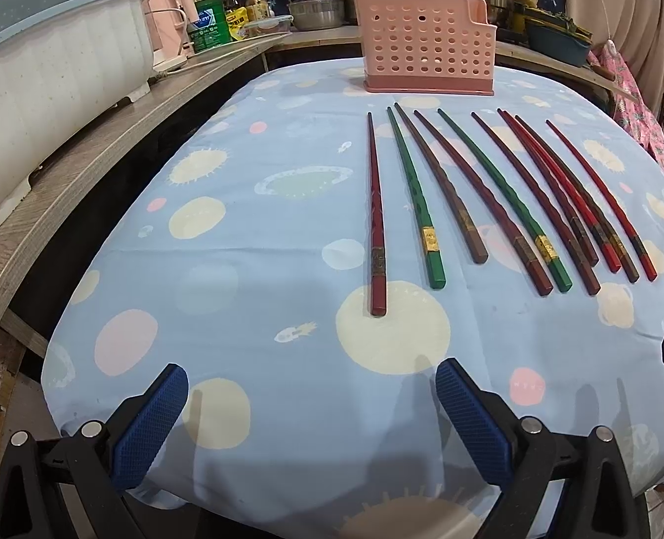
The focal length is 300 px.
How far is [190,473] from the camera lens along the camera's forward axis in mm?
100

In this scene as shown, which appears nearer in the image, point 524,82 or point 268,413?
point 268,413

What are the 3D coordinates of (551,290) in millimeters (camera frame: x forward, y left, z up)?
(134, -120, -11)

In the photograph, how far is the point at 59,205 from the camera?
156 mm

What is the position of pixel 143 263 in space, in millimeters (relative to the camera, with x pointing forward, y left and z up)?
(187, 134, 5)

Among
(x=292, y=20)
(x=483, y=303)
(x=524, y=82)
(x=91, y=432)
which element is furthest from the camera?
(x=292, y=20)

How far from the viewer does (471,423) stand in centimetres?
8.2

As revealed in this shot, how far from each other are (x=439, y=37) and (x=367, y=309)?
1.156ft

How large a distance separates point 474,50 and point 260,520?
0.48m

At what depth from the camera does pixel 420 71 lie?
0.32 metres

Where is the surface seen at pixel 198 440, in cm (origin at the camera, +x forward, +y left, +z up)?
(11.0, 5.8, -7.6)

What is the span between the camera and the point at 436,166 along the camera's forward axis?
0.702ft

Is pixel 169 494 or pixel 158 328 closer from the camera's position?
pixel 169 494

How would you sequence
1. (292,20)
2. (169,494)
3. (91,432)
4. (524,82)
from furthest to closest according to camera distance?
(292,20)
(524,82)
(169,494)
(91,432)

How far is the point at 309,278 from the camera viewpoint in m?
0.16

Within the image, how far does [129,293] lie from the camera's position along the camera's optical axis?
17.0 centimetres

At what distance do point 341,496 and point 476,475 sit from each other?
54 millimetres

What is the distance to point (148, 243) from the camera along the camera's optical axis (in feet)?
0.66

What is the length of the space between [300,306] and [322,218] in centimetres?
6.6

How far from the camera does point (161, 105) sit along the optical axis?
0.25 m

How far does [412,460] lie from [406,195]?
0.16 meters

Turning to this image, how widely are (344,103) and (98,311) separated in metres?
0.33

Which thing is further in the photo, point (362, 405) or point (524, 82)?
point (524, 82)
